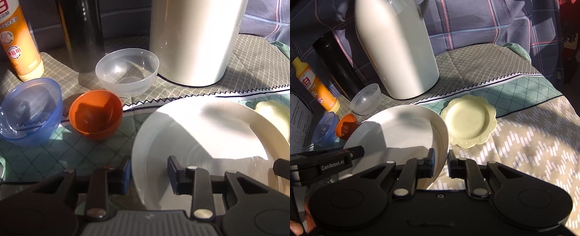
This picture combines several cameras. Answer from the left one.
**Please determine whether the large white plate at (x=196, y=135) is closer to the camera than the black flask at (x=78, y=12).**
yes

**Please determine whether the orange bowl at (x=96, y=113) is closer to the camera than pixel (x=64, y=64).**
yes

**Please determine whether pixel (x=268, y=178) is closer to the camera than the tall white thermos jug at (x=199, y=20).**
yes

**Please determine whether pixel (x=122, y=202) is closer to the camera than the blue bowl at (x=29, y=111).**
yes

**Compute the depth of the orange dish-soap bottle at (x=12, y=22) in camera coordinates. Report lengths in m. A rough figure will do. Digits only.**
0.19

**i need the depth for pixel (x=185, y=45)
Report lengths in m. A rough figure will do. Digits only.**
0.24

